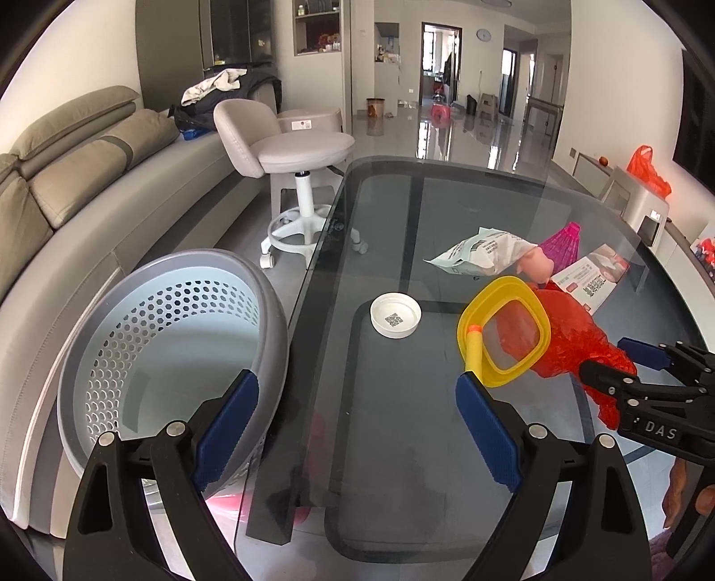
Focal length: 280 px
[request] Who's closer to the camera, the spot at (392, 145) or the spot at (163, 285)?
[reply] The spot at (163, 285) is nearer.
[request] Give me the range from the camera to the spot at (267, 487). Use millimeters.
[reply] Its depth is about 136 mm.
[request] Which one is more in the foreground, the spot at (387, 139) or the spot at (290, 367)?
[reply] The spot at (290, 367) is closer.
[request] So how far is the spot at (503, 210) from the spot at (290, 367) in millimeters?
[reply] approx 410 mm
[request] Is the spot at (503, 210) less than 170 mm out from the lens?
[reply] Nope
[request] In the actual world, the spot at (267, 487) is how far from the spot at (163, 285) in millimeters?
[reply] approx 254 mm
